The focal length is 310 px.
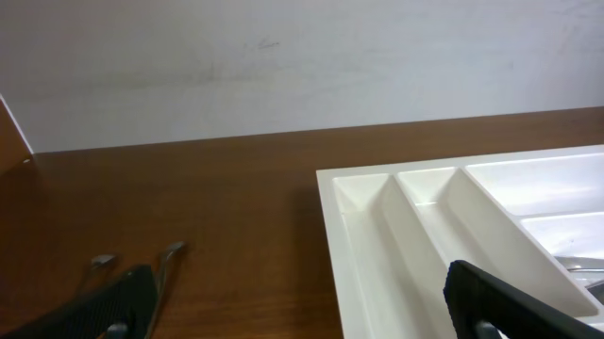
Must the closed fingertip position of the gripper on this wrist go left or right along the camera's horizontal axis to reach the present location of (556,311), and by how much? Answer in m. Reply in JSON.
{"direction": "right", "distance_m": 0.054}

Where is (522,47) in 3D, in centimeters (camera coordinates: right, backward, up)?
(40.5, -56.0, 22.7)

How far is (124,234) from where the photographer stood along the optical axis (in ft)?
1.25

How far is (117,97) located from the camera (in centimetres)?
58.1

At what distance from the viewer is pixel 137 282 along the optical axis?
0.09 metres

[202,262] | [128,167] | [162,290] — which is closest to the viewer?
[162,290]

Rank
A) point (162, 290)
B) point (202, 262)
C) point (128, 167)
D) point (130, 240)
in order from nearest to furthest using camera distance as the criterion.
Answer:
point (162, 290) → point (202, 262) → point (130, 240) → point (128, 167)

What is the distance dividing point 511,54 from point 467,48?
3.46 inches

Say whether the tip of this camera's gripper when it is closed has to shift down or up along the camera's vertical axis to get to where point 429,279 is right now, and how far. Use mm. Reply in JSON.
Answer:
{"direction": "down", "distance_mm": 64}

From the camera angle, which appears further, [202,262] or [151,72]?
[151,72]

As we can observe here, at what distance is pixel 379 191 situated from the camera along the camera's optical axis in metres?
0.38

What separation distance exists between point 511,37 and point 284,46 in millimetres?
411

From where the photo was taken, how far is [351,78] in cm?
57.7

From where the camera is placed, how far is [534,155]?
1.244ft

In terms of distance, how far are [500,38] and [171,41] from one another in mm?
592

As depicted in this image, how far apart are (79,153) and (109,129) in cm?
7.6

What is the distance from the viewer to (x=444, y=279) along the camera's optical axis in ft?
0.82

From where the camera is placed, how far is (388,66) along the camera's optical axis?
567 mm

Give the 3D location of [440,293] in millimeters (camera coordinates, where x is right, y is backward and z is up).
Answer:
(116, -257, -104)

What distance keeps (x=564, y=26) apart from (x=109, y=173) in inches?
33.36

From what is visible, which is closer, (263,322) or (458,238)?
(263,322)

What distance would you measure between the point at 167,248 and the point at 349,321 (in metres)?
0.24

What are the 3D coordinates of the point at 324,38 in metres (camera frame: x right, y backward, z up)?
(0.037, -0.541, 0.234)

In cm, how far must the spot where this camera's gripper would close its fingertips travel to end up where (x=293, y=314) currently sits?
19.6

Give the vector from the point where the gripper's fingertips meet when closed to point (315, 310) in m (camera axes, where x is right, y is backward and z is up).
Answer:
(0.012, -0.176, -0.091)

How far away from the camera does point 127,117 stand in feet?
1.97

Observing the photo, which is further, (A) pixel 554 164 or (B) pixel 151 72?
(B) pixel 151 72
